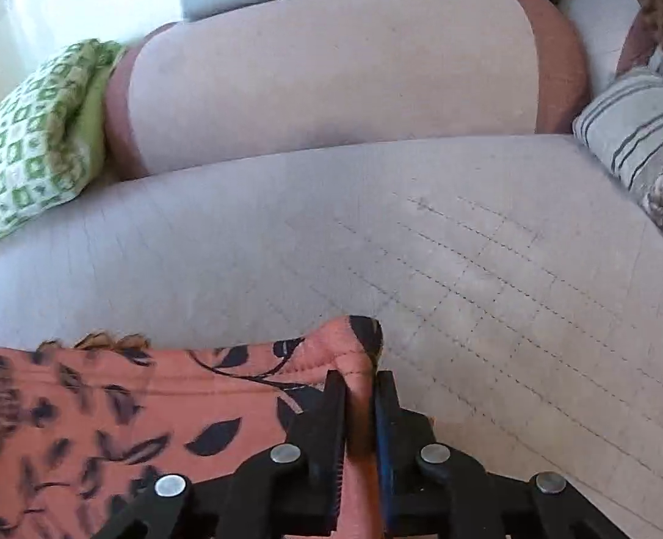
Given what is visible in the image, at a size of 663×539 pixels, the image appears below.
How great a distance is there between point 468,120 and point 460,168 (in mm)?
127

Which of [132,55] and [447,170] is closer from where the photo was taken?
[447,170]

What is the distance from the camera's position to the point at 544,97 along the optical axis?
0.480 meters

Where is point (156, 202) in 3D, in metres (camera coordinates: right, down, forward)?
(-0.255, -0.097, 0.499)

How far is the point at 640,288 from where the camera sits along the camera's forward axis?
0.269 m

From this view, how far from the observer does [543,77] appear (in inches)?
18.41

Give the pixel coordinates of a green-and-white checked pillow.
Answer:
(19, 155)

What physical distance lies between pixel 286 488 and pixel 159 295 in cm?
33.7

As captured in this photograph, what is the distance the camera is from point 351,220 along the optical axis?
0.402 m

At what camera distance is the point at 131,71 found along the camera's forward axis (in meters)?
0.540

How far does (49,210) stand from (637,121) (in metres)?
0.931

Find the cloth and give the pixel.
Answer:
[105, 430]

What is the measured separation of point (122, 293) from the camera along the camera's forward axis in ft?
1.212

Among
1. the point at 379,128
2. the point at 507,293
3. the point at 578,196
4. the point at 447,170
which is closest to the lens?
the point at 507,293

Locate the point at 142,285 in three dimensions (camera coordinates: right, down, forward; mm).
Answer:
(-207, 17, 374)

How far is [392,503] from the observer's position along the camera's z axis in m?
0.064

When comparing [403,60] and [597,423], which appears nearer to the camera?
[597,423]

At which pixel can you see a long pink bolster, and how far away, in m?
(337,70), 0.499 m

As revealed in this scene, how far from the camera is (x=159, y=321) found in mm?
333

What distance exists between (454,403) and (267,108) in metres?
0.485
